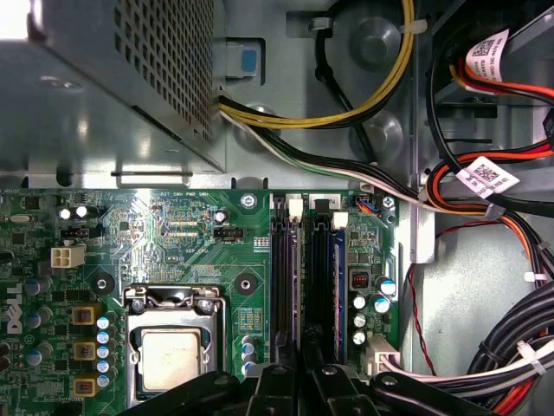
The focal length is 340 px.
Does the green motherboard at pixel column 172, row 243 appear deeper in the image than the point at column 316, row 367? Yes
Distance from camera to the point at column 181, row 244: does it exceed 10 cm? Yes
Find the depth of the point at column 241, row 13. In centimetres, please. Around 18.7 cm
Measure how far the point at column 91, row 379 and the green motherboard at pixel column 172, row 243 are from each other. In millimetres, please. Around 79 mm
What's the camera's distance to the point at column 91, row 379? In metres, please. Around 0.170 m
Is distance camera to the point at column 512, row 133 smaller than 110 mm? No
